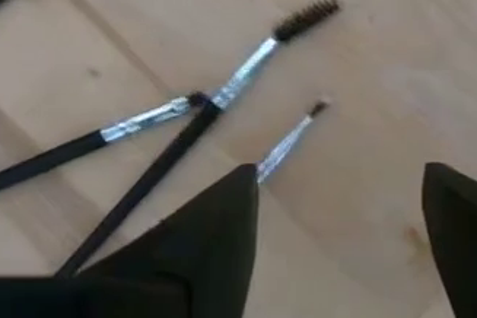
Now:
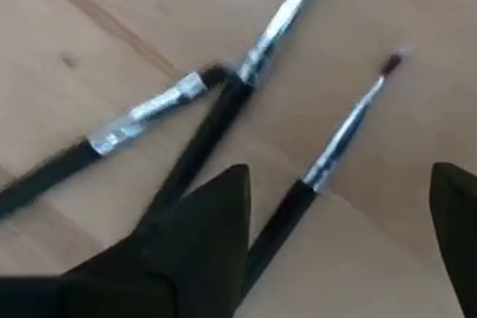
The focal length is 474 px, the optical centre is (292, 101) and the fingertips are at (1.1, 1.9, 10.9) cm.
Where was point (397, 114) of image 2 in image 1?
[317, 143]
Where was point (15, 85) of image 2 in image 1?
[52, 84]
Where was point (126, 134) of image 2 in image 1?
[128, 131]
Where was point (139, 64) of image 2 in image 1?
[142, 82]
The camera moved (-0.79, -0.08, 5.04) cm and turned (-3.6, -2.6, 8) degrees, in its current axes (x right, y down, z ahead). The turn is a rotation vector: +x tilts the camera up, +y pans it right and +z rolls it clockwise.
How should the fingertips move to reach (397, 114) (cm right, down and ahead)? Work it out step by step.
In image 1: (317, 143)
Lens distortion: small
Without the rotation = (317, 143) rotated by (3.6, 2.6, -8) degrees = (342, 108)
Disparity in x = 342 − 397 = -55 px
Pixels from centre = 342 − 292 = 50 px
Depth = (focal length × move right − pixels from centre × move ahead) ÷ disparity = (474 × (-0.79) − 50 × 5.04) ÷ (-55) = (-374.46 − 252) ÷ (-55) = -626.46 ÷ (-55) = 11.4 cm
Right of the camera = (x − centre x) × depth ÷ focal length = (397 − 292) × 11.4 ÷ 474 = 2.5 cm
Down from the camera = (y − centre y) × depth ÷ focal length = (114 − 101) × 11.4 ÷ 474 = 0.3 cm
Offset = (right, down, depth) − fingertips = (2.5, 0.3, 11.4) − (1.1, 1.9, 10.9) = (1.4, -1.6, 0.5) cm
If I closed now, would that point be between the fingertips? maybe
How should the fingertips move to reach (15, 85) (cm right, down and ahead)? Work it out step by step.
In image 1: (52, 84)
Lens distortion: small
Without the rotation = (52, 84) rotated by (3.6, 2.6, -8) degrees = (76, 86)
Disparity in x = 76 − 15 = 61 px
Pixels from centre = 76 − 292 = -216 px
Depth = (focal length × move right − pixels from centre × move ahead) ÷ disparity = (474 × (-0.79) − (-216) × 5.04) ÷ 61 = (-374.46 − (-1088.64)) ÷ 61 = 714.18 ÷ 61 = 11.7 cm
Right of the camera = (x − centre x) × depth ÷ focal length = (15 − 292) × 11.7 ÷ 474 = -6.8 cm
Down from the camera = (y − centre y) × depth ÷ focal length = (85 − 101) × 11.7 ÷ 474 = -0.4 cm
Offset = (right, down, depth) − fingertips = (-6.8, -0.4, 11.7) − (1.1, 1.9, 10.9) = (-7.9, -2.3, 0.8) cm
If I closed now, would that point be between the fingertips? no
